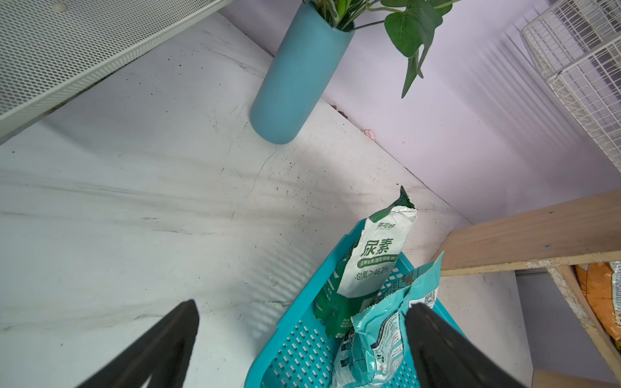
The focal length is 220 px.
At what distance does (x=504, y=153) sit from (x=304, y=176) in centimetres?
46.1

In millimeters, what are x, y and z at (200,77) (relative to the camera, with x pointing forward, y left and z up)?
(396, 190, 194)

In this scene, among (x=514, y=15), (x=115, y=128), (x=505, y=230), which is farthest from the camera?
(x=505, y=230)

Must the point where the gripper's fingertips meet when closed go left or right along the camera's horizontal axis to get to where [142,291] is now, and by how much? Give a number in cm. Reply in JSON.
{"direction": "left", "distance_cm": 19.0}

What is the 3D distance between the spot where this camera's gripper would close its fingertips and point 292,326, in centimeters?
14.9

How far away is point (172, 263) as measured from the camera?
27.8cm

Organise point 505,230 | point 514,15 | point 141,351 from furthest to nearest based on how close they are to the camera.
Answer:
point 505,230, point 514,15, point 141,351

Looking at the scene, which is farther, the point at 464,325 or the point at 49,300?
the point at 464,325

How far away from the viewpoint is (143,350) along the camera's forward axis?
2.60 inches

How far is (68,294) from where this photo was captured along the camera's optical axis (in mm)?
225

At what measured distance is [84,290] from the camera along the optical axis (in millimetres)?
232

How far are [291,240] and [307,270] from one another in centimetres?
5.2

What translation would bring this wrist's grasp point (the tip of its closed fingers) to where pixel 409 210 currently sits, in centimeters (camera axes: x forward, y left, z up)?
(16.4, -12.3, 2.9)

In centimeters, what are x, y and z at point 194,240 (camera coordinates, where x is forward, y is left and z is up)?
(29.9, 15.2, -6.3)

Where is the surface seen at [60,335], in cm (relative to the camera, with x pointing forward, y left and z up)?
(21.3, 24.0, -13.3)

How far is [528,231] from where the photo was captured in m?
0.414

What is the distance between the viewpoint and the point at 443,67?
42.0 cm

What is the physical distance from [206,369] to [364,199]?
0.386 m

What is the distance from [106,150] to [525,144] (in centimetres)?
75.5

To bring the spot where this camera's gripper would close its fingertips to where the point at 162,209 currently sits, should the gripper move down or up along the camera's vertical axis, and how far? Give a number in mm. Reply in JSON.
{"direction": "up", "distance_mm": 27}

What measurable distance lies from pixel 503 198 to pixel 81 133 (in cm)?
86.5

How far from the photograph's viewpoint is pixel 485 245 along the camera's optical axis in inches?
17.81

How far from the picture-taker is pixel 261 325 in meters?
0.302

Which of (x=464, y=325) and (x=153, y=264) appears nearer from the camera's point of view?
(x=153, y=264)

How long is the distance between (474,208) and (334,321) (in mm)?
574

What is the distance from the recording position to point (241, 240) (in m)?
0.329

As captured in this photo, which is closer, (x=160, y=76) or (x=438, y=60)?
(x=160, y=76)
